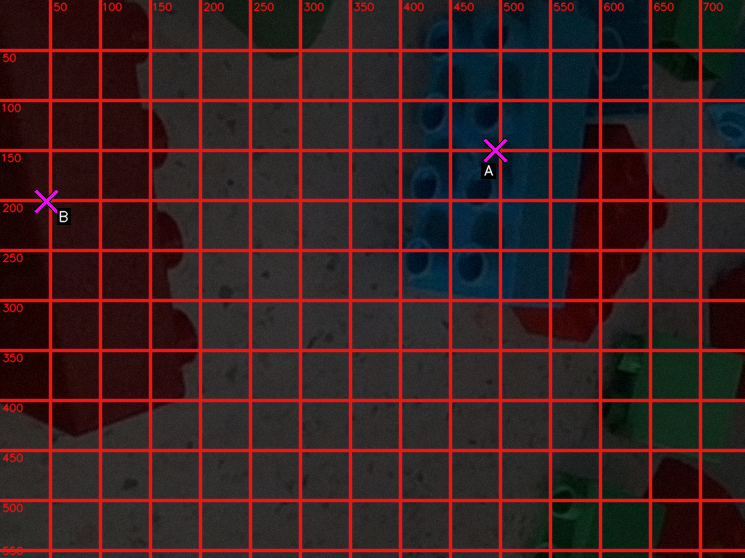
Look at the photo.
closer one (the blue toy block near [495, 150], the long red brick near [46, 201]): The long red brick
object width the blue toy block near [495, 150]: 0.037 meters
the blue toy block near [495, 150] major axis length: 0.063 meters
